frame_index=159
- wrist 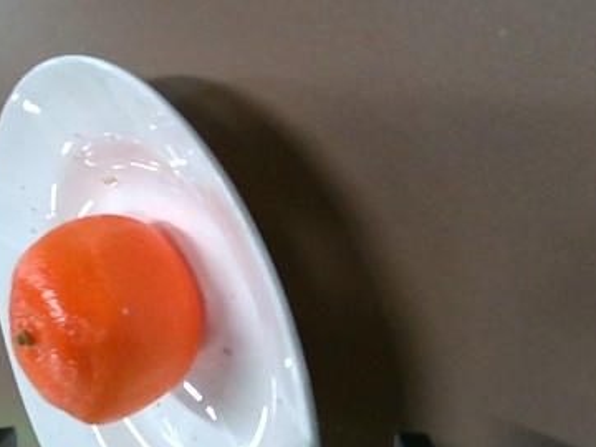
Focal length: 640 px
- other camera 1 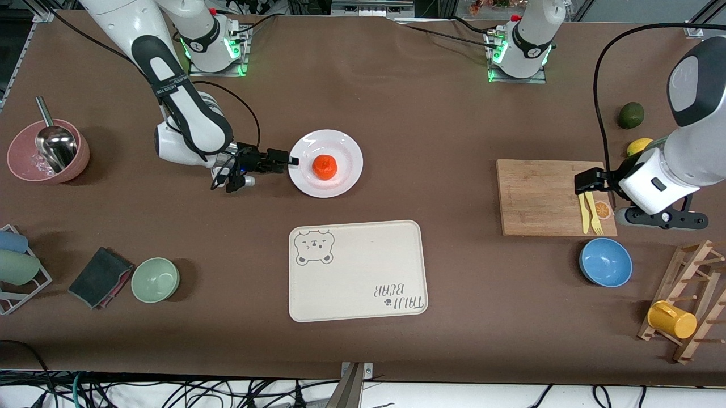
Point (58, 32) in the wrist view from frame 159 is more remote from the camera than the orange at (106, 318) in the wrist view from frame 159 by 8.0 cm.
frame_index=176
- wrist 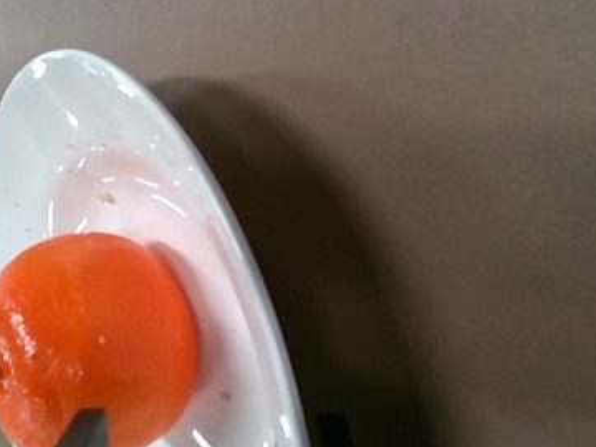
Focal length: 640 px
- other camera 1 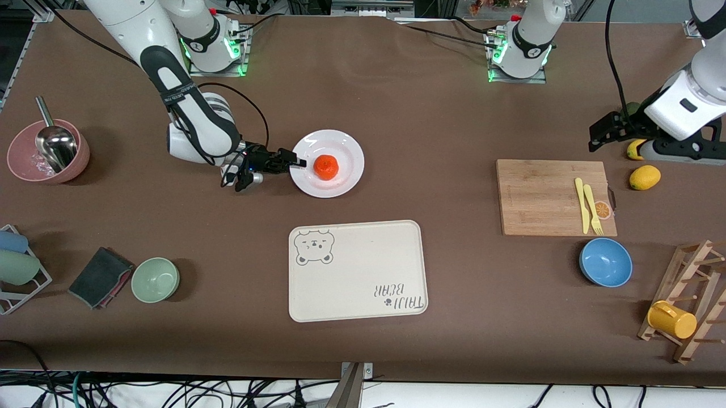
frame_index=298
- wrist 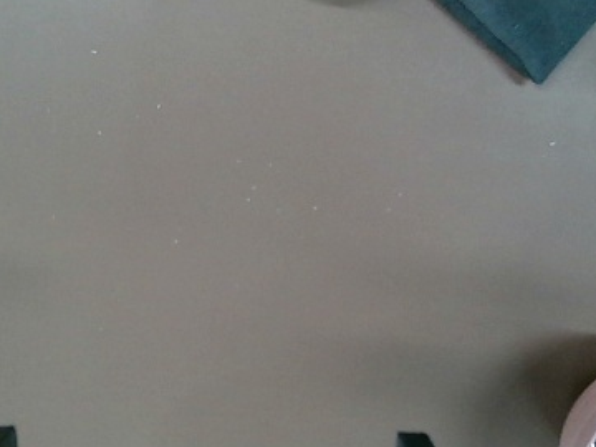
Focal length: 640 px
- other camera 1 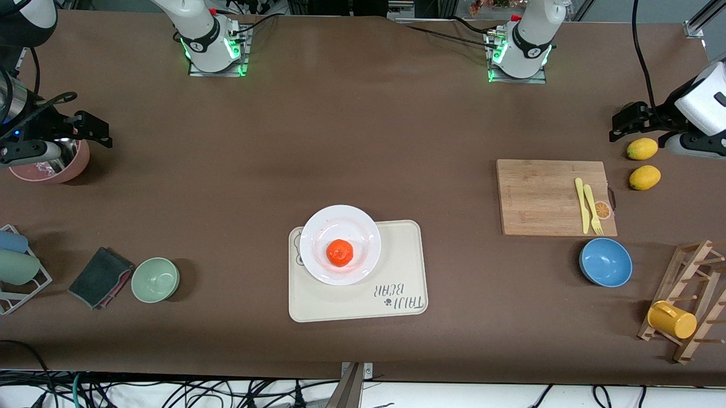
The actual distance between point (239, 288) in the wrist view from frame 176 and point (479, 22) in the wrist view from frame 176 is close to 7.1 cm.
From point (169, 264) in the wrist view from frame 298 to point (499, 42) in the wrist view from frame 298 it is 31.4 cm.
